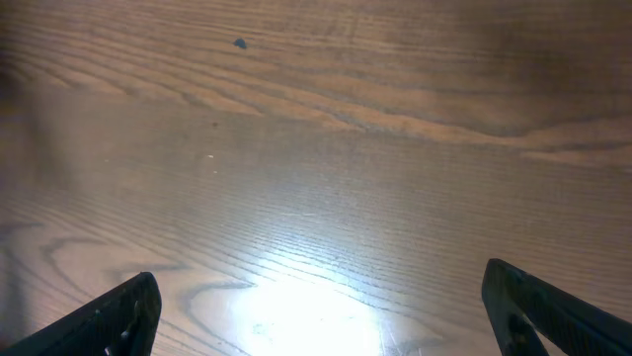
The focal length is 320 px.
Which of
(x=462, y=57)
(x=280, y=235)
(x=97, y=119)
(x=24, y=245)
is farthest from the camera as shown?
(x=24, y=245)

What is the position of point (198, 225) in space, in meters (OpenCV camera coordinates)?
(-0.127, 0.055, 0.356)

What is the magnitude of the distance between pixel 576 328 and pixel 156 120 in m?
0.396

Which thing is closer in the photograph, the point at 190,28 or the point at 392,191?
the point at 392,191

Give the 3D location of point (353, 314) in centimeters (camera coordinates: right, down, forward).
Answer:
(4.0, 13.7, 31.6)

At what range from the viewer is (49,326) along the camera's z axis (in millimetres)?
65

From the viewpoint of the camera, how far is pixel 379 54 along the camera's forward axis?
0.307 m

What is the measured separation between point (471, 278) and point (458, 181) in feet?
0.291

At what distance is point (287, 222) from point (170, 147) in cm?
16.2

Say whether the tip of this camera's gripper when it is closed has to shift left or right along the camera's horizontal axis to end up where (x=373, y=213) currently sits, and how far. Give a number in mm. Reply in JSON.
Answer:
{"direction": "right", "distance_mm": 59}

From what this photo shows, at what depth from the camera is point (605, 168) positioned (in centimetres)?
26.3

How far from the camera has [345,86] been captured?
12.41 inches

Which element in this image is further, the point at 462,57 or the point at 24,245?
the point at 24,245

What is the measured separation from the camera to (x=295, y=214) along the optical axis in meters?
0.329

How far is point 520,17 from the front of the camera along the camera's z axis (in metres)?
0.277

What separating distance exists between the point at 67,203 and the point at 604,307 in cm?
57.5

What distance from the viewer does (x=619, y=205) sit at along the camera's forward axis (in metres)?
0.261

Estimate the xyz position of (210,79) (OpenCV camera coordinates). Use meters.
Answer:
(-0.112, -0.106, 0.351)

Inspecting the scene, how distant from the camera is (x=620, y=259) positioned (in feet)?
0.857

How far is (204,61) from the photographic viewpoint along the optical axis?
352 mm

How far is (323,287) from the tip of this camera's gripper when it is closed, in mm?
241

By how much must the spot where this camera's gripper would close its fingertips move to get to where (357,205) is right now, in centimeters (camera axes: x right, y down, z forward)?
(4.4, -0.7, 21.8)

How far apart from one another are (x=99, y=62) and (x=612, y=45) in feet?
1.718

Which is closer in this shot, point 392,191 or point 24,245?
point 392,191

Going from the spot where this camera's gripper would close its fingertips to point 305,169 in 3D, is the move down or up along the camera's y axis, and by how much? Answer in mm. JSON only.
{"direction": "up", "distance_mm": 42}

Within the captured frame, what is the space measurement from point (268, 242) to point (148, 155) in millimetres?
175

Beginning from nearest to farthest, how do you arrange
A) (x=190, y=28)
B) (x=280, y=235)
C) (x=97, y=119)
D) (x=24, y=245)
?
1. (x=280, y=235)
2. (x=190, y=28)
3. (x=97, y=119)
4. (x=24, y=245)
